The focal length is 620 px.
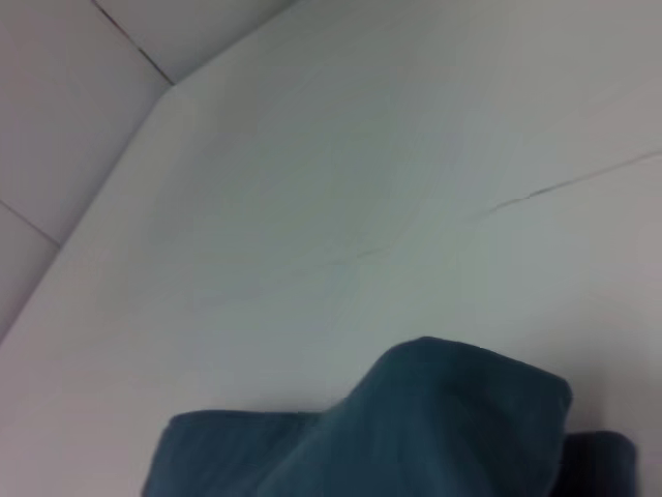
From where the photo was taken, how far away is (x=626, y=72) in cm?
36.3

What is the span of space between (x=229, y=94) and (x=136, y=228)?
0.764 feet

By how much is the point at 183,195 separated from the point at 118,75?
442 millimetres

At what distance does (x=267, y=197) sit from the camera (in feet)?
1.863

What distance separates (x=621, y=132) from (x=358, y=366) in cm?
18.8

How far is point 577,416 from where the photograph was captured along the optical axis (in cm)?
24.8

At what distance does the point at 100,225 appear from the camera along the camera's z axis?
852mm

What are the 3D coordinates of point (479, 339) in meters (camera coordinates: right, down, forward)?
(0.069, 0.042, 0.303)

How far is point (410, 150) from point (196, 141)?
0.435 m

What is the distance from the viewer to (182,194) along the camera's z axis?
72.0 centimetres

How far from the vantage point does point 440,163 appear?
0.424m

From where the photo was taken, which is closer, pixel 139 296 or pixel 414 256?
pixel 414 256

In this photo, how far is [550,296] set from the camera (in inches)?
11.55

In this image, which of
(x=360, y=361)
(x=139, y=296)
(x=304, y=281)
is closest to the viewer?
(x=360, y=361)

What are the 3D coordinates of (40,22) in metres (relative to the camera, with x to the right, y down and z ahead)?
(-0.443, -0.343, 0.947)

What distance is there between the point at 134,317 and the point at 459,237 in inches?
13.72

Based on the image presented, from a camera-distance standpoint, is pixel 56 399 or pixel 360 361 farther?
pixel 56 399

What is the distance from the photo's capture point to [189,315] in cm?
51.5

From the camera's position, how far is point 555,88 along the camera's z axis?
396 millimetres

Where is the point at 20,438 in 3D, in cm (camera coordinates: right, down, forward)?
(-28.7, 17.0, 57.4)

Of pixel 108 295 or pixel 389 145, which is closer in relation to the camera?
pixel 389 145

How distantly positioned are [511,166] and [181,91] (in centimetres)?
79.0

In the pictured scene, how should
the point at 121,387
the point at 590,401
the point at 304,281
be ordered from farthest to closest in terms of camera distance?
the point at 121,387 > the point at 304,281 > the point at 590,401
